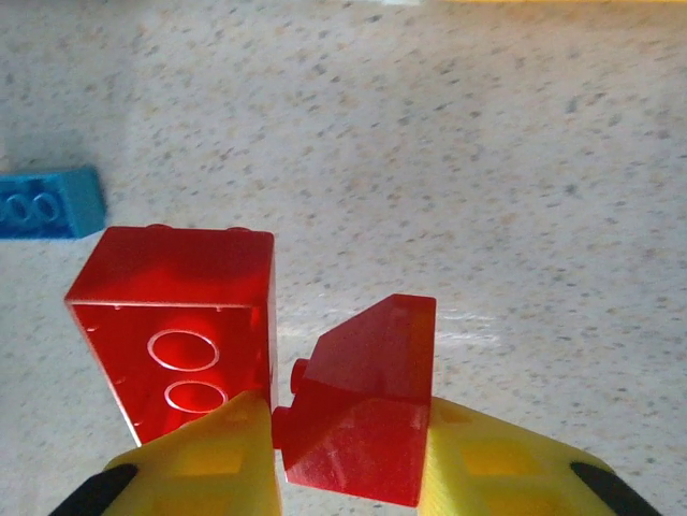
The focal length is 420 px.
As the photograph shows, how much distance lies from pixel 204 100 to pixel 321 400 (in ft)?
0.497

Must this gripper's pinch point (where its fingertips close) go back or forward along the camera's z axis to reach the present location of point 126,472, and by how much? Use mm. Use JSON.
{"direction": "back", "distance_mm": 32}

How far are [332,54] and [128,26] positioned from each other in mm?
91

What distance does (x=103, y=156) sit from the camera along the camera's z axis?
0.205m

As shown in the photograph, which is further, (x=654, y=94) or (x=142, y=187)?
(x=142, y=187)

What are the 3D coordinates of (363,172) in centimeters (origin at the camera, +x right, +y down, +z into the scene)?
(0.8, -3.9, 18.1)

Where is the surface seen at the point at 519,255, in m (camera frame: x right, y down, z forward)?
(0.075, -0.003, 0.180)

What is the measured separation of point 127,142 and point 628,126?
0.703 feet

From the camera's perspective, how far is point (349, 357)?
0.302 ft

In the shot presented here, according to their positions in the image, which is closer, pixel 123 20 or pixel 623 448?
pixel 123 20

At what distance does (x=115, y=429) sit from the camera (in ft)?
0.921

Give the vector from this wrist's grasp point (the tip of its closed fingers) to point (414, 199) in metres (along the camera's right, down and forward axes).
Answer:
(0.029, -0.062, 0.088)

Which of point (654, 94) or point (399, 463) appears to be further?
point (654, 94)

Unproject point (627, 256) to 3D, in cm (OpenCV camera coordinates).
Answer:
(11.6, -0.2, 17.1)

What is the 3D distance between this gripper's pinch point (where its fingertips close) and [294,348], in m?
0.134

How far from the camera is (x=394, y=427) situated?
8.1 centimetres

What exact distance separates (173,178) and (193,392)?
132 millimetres

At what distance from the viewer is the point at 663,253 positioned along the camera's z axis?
6.59 inches

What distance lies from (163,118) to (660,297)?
23.0cm

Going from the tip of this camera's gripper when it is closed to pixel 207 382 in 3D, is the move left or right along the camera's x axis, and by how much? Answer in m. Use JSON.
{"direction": "left", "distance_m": 0.033}

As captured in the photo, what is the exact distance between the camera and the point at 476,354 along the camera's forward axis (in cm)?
20.2

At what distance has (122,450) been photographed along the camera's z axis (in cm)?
28.7

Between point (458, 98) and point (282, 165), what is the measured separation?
79mm

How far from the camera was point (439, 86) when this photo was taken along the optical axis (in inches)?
6.39

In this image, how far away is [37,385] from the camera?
281 millimetres

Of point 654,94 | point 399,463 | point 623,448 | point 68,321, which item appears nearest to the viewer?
point 399,463

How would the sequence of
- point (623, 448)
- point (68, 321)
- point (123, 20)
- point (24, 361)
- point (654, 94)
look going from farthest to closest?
point (24, 361) → point (68, 321) → point (623, 448) → point (123, 20) → point (654, 94)
